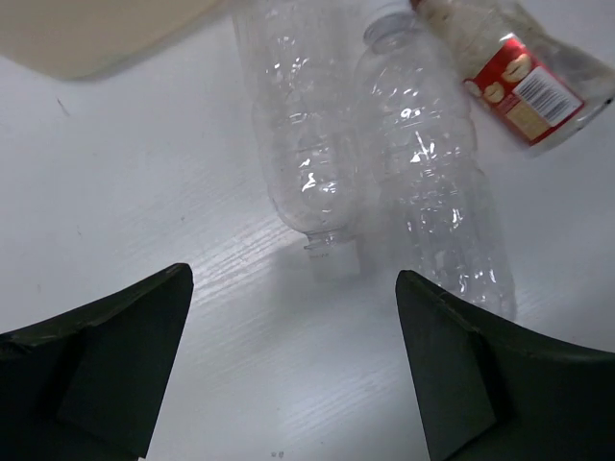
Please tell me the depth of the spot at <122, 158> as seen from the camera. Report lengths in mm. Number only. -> 273
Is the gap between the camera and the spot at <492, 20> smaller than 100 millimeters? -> No
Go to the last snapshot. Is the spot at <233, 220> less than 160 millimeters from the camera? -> No
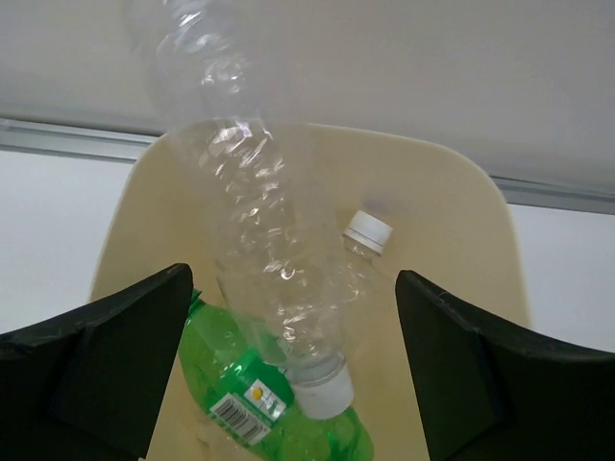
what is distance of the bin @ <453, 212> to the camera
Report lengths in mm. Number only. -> 234
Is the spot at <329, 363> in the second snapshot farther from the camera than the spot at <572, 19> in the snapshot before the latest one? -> No
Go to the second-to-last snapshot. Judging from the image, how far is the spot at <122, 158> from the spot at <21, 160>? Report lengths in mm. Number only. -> 78
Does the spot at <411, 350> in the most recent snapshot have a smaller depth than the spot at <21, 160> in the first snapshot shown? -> Yes
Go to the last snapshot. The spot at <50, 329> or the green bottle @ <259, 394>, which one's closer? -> spot at <50, 329>
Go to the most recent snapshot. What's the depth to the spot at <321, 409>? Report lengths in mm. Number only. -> 205
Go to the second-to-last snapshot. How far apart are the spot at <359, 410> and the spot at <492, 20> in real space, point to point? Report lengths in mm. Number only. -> 259
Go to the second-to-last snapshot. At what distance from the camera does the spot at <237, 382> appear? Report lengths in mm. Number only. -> 265
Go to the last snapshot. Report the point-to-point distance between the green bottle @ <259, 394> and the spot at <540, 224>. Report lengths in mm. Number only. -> 495
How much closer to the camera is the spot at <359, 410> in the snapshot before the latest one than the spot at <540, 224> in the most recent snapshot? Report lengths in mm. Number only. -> 268
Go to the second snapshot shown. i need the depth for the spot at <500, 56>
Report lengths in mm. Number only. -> 361
